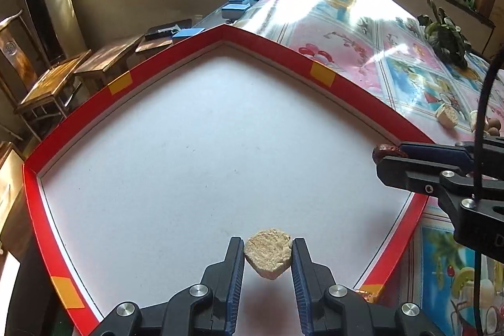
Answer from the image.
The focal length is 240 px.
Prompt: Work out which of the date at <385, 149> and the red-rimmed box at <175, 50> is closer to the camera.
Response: the date

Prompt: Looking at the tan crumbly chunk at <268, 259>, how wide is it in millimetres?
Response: 25 mm

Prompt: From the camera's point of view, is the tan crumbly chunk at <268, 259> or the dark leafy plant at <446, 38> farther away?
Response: the dark leafy plant

